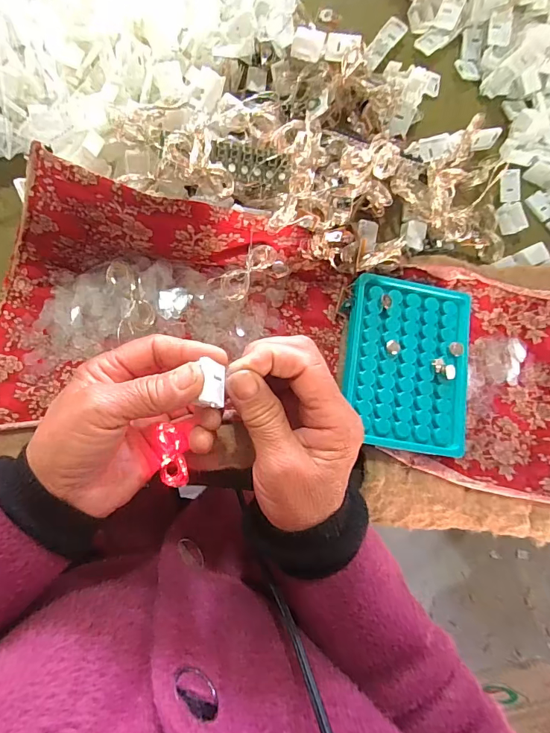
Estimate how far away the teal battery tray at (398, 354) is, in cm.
33.2
